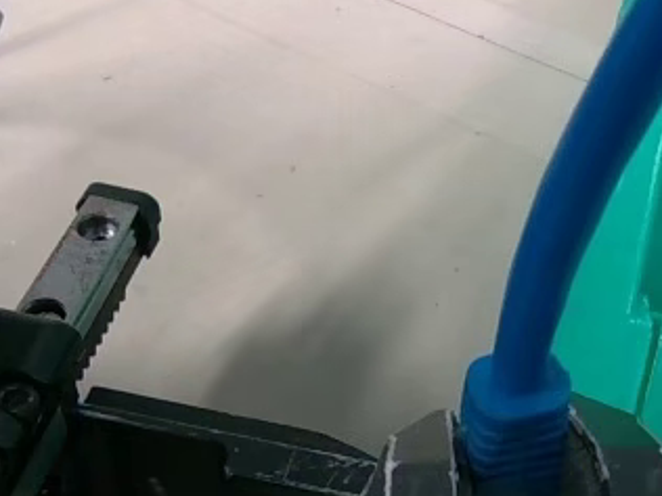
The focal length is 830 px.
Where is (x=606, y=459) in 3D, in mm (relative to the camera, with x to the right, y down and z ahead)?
(25, 19, 72)

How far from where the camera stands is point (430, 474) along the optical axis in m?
0.073

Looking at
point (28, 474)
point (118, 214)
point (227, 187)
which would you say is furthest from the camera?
point (227, 187)

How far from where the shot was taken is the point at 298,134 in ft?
0.682

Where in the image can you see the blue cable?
[604,195]

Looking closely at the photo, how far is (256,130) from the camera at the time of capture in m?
0.210

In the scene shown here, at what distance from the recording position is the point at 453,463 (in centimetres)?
7.5

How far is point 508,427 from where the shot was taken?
0.076 m

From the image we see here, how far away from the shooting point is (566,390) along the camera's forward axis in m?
0.076

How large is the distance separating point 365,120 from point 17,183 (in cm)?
8.3

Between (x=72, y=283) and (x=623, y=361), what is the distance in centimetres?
8.1

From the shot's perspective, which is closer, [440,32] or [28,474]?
[28,474]

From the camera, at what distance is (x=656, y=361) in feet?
0.332

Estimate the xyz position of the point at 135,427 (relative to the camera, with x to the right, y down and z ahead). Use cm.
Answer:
(-2.8, 2.6, 12.1)

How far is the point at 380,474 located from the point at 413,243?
0.358 feet

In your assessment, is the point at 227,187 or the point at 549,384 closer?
the point at 549,384

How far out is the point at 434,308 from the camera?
6.50 inches

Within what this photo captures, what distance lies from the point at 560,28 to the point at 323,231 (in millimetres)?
92
